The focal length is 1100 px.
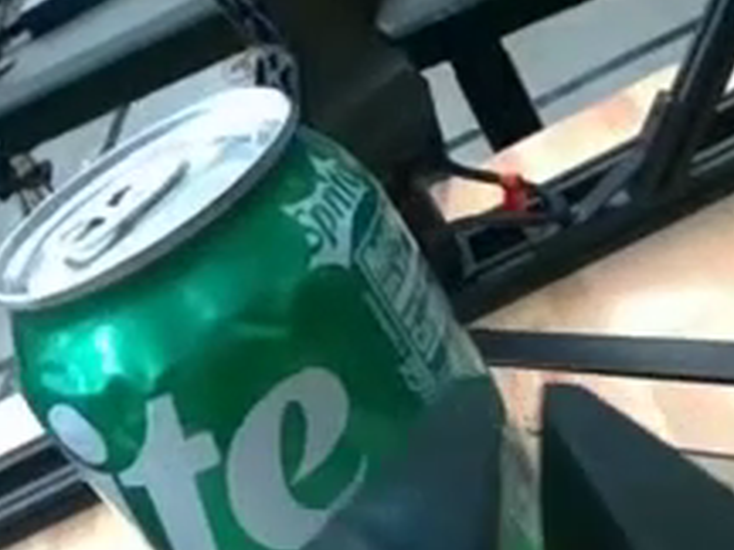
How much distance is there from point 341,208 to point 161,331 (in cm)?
3.2

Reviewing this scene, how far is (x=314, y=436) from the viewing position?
0.17 metres

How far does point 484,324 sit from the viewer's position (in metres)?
0.60

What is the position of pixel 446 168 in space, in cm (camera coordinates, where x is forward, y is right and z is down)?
(60.5, 4.5, -5.9)

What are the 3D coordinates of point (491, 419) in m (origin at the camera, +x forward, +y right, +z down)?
(0.095, 0.011, 0.012)

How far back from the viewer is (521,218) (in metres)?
0.60

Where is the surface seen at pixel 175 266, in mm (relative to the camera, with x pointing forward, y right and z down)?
(161, -28, -1)

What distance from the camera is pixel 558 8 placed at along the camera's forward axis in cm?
86.4

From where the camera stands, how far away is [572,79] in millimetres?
2534

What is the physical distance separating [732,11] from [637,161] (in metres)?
0.09

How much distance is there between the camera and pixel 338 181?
172 mm

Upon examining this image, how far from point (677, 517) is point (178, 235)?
101mm

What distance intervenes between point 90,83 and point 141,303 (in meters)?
0.86

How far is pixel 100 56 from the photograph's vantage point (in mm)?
960

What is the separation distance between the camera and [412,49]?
0.88m

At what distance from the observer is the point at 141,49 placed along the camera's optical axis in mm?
949
